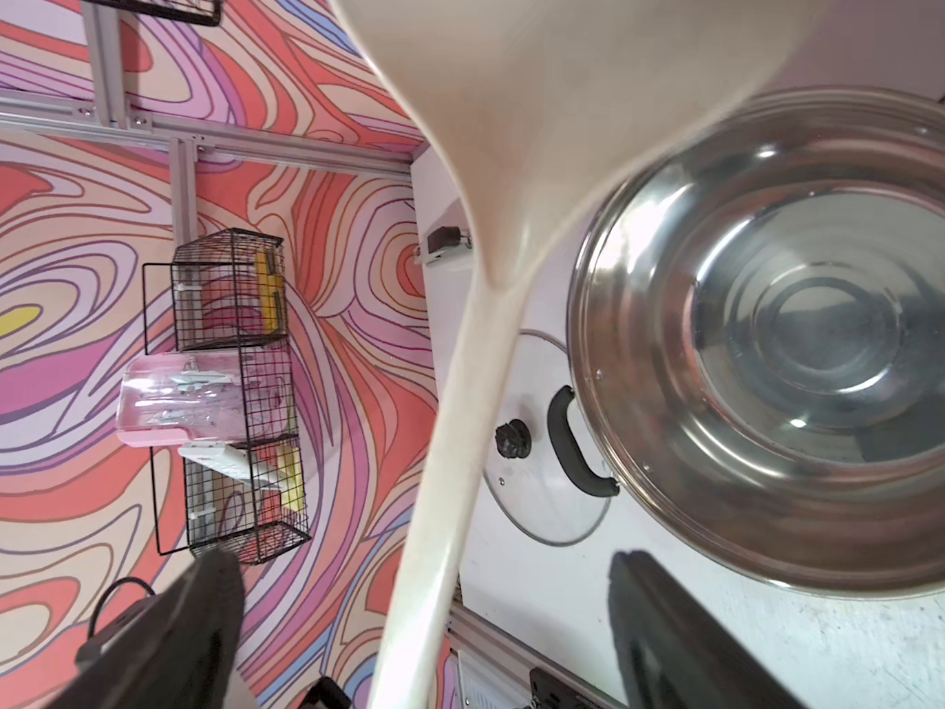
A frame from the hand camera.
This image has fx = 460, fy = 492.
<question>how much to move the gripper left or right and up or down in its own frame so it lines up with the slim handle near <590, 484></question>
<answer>right by 12.4 cm, then down by 18.9 cm</answer>
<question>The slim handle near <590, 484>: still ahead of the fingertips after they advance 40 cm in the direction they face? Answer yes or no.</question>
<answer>no</answer>
